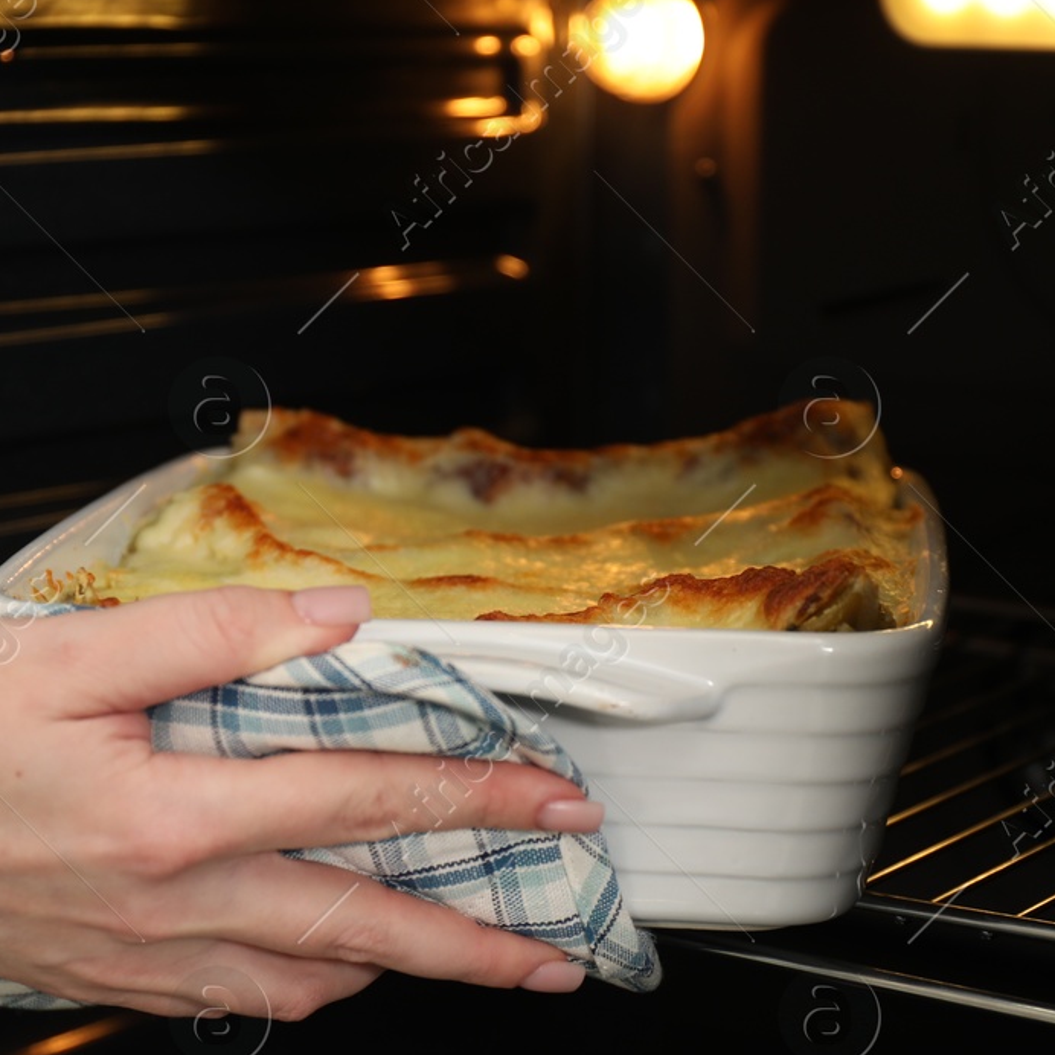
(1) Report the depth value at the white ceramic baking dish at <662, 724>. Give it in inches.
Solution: Its depth is about 28.5in.
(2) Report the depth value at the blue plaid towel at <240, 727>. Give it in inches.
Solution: Its depth is about 27.9in.
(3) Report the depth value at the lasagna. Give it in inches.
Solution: Its depth is about 35.5in.
